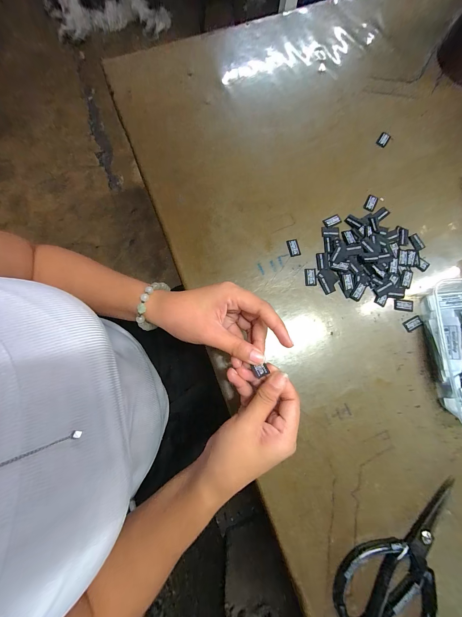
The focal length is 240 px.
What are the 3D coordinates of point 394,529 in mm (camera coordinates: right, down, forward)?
(184, 246, 265)

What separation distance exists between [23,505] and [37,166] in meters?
1.658

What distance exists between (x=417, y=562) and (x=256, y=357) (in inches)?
11.45

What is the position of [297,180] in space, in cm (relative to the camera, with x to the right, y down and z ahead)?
(10.0, -19.1, 34.9)

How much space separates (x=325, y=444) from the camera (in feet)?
0.933

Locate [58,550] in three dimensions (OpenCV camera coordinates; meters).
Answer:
(-0.107, 0.151, 0.153)

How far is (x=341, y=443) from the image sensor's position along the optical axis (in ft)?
0.930

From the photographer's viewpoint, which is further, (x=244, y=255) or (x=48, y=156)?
(x=48, y=156)

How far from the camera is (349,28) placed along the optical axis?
17.37 inches

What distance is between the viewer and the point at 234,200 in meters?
0.342

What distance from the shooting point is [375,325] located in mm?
310

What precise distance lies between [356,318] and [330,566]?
0.912ft

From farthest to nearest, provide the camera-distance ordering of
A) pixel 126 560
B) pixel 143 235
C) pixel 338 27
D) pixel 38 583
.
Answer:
pixel 143 235 > pixel 338 27 > pixel 126 560 > pixel 38 583

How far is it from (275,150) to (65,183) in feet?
4.450

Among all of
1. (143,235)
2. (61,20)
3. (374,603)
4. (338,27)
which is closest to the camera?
(374,603)

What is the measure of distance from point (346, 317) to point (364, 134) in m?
0.289

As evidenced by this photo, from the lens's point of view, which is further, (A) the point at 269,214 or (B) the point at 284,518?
(A) the point at 269,214

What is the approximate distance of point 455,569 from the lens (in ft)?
0.863

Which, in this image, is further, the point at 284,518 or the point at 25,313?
the point at 284,518

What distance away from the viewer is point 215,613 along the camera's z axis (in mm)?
563

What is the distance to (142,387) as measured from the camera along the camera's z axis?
0.309m

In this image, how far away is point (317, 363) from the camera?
0.994 ft

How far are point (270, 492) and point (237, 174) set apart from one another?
16.60 inches
